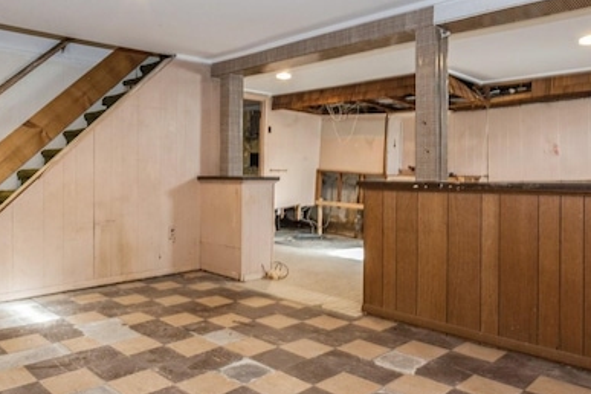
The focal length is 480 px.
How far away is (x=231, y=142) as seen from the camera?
5.04 m

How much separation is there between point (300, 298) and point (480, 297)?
153cm

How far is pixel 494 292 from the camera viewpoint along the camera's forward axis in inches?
122

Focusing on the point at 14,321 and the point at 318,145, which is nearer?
the point at 14,321

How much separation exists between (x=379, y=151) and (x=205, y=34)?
4.40 meters

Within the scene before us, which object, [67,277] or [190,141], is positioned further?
[190,141]

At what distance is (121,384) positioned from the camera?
2.40m

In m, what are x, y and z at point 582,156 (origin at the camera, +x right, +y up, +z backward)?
(3.72, 0.54, -6.36)

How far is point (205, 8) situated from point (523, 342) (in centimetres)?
308

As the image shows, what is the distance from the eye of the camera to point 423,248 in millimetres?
3388

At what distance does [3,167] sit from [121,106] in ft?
4.06

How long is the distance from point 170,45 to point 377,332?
3143mm

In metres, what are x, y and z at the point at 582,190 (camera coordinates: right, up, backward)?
(1.60, 0.04, -2.75)

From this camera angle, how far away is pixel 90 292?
4163mm

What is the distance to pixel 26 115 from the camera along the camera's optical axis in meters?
4.66

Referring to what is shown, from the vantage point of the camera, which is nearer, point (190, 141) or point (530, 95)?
point (190, 141)

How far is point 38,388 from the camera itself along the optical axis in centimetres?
233

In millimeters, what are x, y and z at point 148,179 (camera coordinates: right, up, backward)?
(-1472, 180, -4709)

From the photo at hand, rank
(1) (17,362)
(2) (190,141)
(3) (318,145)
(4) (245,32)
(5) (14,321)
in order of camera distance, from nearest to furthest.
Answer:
1. (1) (17,362)
2. (5) (14,321)
3. (4) (245,32)
4. (2) (190,141)
5. (3) (318,145)

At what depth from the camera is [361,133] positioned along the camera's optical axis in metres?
8.24

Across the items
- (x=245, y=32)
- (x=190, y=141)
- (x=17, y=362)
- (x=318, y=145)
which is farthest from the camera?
(x=318, y=145)

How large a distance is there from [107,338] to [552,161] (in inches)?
238

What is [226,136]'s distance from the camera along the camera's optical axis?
504 cm
